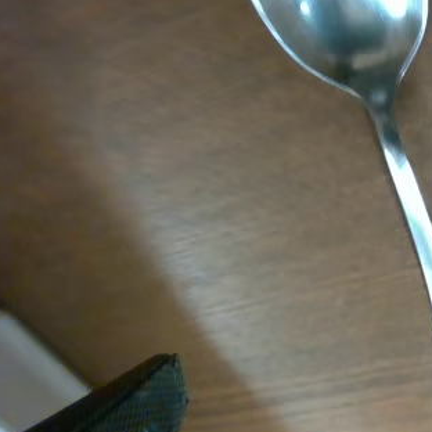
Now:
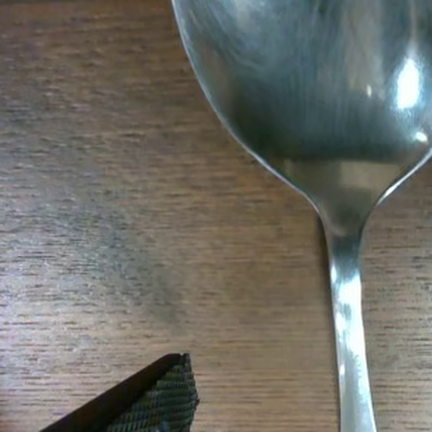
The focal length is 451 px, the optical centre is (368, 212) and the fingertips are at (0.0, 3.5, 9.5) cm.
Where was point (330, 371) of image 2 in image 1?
[405, 230]
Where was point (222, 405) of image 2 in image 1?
[335, 277]
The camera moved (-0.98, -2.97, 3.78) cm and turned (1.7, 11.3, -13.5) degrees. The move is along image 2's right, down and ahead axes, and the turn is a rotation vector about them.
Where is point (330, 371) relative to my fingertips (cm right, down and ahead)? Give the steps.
Match in image 1: (405, 230)
Lens distortion: small
Without the rotation = (405, 230) rotated by (-1.7, -11.3, 13.5) degrees = (310, 241)
Parallax in y = 241 - 371 = -130 px
Pixels from centre = 241 - 212 = 29 px
Depth = (focal length × move down - pixels from centre × move ahead) / parallax = (451 × (-2.97) - 29 × 3.78) / (-130) = (-1339.47 - 109.62) / (-130) = -1449.09 / (-130) = 11.1 cm
Right of the camera = (x - centre x) × depth / focal length = (330 - 368) × 11.1 / 451 = -0.9 cm
Down from the camera = (y - centre y) × depth / focal length = (371 - 212) × 11.1 / 451 = 3.9 cm
Offset = (right, down, depth) - fingertips = (-0.9, 3.9, 11.1) - (0.0, 3.5, 9.5) = (-0.9, 0.4, 1.6) cm
Would the fingertips close on that exact spot? maybe
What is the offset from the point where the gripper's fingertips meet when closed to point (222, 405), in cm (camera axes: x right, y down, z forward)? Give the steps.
Match in image 1: (335, 277)
Lens distortion: small
Without the rotation = (335, 277) rotated by (-1.7, -11.3, 13.5) degrees = (227, 273)
Parallax in y = 273 - 405 = -132 px
Pixels from centre = 273 - 212 = 61 px
Depth = (focal length × move down - pixels from centre × move ahead) / parallax = (451 × (-2.97) - 61 × 3.78) / (-132) = (-1339.47 - 230.58) / (-132) = -1570.05 / (-132) = 11.9 cm
Right of the camera = (x - centre x) × depth / focal length = (222 - 368) × 11.9 / 451 = -3.9 cm
Down from the camera = (y - centre y) × depth / focal length = (405 - 212) × 11.9 / 451 = 5.1 cm
Offset = (right, down, depth) - fingertips = (-3.9, 5.1, 11.9) - (0.0, 3.5, 9.5) = (-3.9, 1.6, 2.4) cm
Would the fingertips close on that exact spot? no
